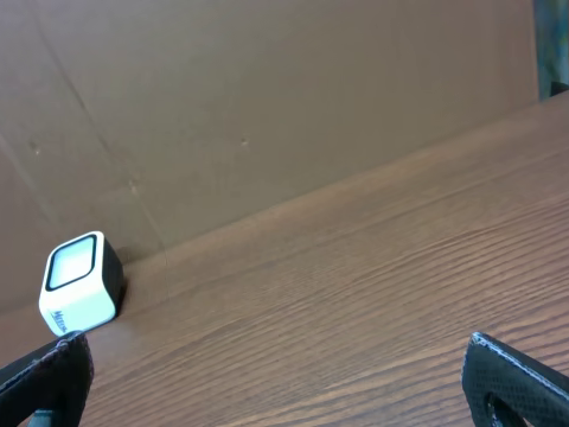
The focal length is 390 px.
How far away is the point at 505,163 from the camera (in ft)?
1.650

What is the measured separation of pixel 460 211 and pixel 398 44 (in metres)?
0.278

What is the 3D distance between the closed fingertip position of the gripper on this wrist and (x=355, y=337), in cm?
26.1

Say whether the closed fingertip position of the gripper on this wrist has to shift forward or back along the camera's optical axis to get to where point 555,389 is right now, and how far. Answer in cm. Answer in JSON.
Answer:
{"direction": "back", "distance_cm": 2.9}

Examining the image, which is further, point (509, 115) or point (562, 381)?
point (509, 115)

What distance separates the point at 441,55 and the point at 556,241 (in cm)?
34.9

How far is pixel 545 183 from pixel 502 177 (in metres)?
0.051

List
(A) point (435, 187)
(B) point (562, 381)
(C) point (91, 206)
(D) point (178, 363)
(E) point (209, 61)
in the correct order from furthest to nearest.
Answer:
(C) point (91, 206) > (E) point (209, 61) > (A) point (435, 187) > (D) point (178, 363) > (B) point (562, 381)

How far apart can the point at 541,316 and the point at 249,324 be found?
258mm

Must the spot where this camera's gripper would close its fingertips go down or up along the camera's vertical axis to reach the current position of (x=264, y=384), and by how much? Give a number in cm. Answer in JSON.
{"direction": "down", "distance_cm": 11.1}

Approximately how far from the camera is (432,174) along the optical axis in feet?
1.784

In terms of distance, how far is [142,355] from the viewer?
0.420 m

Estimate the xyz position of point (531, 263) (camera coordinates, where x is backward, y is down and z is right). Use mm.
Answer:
(-339, 44, 216)

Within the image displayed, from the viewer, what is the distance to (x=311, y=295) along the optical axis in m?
0.407

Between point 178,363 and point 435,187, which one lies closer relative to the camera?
point 178,363

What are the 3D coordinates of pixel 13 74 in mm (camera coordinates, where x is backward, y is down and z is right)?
(-524, -195, -380)

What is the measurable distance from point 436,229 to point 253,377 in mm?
251

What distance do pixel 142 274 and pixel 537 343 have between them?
51.5cm

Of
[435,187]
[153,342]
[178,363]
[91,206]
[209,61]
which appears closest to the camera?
[178,363]

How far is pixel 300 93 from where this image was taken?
579 mm

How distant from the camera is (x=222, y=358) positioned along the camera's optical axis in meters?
0.371

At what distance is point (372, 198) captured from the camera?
54.5cm

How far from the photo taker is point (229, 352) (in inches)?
14.81

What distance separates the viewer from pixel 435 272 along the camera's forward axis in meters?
0.372

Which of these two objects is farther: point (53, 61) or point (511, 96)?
point (511, 96)

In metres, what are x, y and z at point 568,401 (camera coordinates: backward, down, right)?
(-0.063, 0.030, 0.046)

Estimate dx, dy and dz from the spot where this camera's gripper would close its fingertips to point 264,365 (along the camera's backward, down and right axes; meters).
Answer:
(-0.250, 0.102, -0.015)
